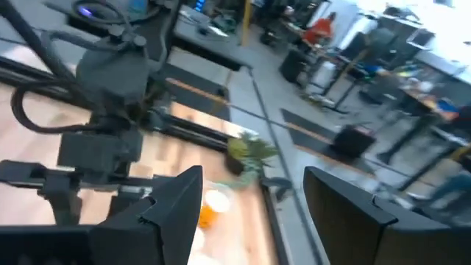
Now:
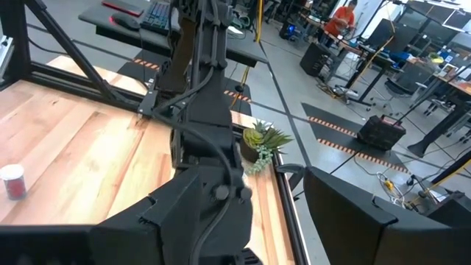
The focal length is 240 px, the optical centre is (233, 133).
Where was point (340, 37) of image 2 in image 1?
[318, 46]
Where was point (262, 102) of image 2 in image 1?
[242, 106]
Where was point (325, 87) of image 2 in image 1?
[302, 94]
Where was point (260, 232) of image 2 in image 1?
[245, 257]
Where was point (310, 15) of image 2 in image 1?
[290, 23]
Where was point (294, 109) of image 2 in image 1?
[272, 114]
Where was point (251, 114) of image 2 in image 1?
[230, 119]
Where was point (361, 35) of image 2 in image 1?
[338, 46]
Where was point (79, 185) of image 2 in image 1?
[35, 205]
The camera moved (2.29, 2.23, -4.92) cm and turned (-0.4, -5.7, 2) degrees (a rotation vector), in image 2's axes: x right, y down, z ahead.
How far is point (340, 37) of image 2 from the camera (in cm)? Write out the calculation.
In image 1: (318, 46)
Lens distortion: small
Without the rotation = (318, 46) rotated by (0.4, 5.7, -2) degrees = (343, 37)
Parallax in x = 343 − 340 = 3 px, too small to triangulate
Depth ≈ 438.5 cm
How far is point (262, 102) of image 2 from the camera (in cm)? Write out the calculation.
In image 1: (242, 106)
Lens distortion: small
Without the rotation = (242, 106) rotated by (0.4, 5.7, -2) degrees = (265, 103)
Parallax in x = 265 − 262 = 3 px, too small to triangulate
Depth ≈ 299.8 cm
